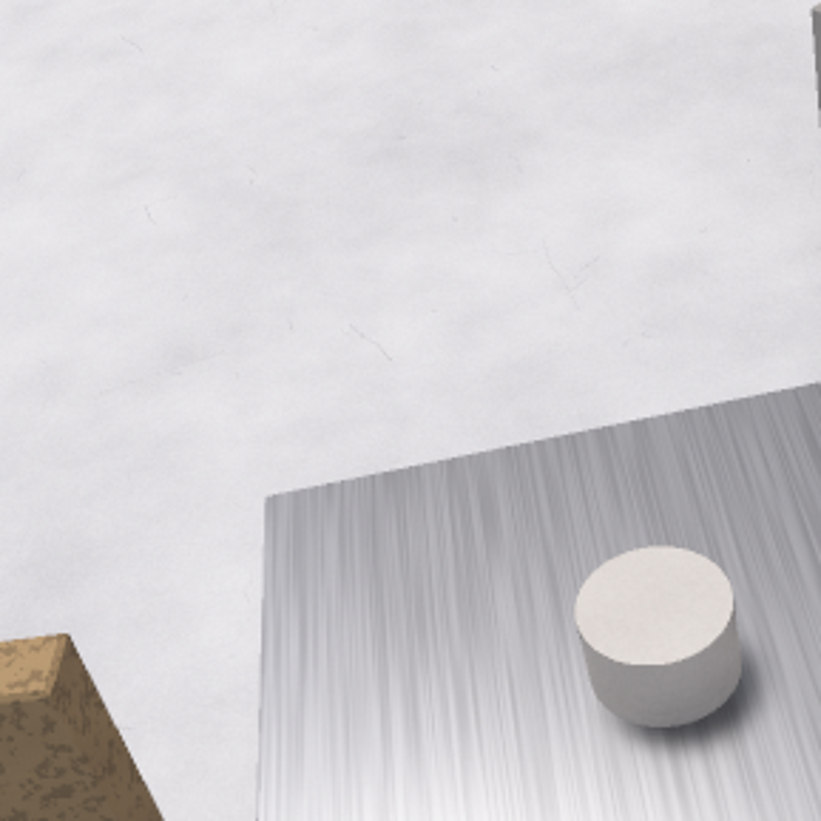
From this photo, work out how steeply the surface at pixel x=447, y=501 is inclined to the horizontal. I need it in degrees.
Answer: 0 deg
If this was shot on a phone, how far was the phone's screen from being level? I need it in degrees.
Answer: 51 deg
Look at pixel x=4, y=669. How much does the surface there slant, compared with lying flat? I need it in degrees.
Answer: 0 deg
